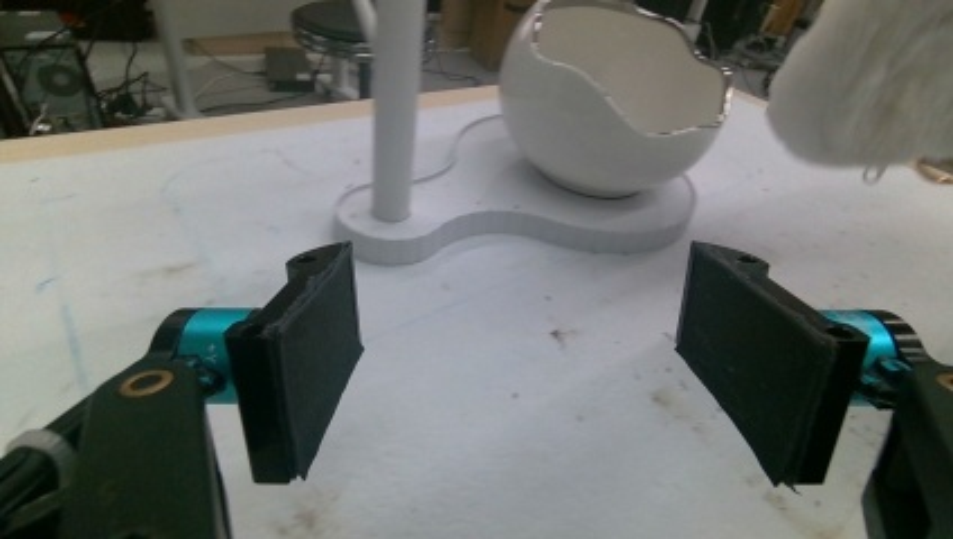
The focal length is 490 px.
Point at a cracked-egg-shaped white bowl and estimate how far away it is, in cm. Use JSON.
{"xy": [623, 66], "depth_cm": 32.5}
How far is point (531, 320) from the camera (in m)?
0.23
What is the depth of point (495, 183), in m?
0.30
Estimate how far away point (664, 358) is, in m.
0.23
